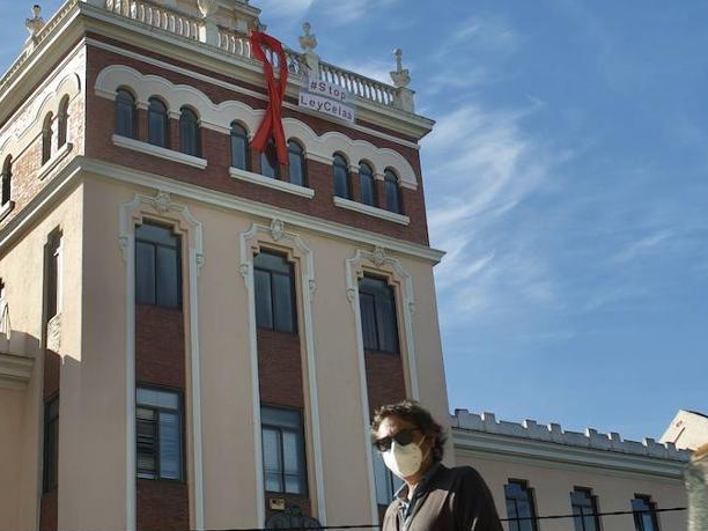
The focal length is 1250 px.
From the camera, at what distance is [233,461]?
75.6 feet

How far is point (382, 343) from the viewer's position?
88.2 feet

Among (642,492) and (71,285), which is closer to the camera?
(71,285)

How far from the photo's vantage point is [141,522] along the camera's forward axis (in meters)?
21.6

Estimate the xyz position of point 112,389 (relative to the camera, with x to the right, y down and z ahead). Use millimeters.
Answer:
(-4276, 2193, 22188)

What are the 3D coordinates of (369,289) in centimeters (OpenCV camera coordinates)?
(34, 53, 2727)

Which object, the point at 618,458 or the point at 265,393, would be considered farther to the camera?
the point at 618,458

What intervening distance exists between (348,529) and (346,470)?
3.96 ft

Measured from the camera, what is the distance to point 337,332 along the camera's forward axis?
85.0ft

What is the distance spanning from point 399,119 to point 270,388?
8418mm

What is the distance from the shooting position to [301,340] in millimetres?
25299

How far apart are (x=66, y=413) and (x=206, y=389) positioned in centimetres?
272

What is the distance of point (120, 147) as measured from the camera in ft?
79.9

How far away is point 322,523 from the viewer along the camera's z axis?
77.2 ft

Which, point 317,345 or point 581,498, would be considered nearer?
point 317,345

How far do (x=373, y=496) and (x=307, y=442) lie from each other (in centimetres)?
175

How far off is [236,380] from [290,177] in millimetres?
5294

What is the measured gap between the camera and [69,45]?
25.6 metres

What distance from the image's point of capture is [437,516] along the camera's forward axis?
5546 millimetres

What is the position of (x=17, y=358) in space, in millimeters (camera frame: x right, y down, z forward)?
(-6344, 1746, 23641)

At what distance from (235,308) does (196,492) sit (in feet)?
12.8
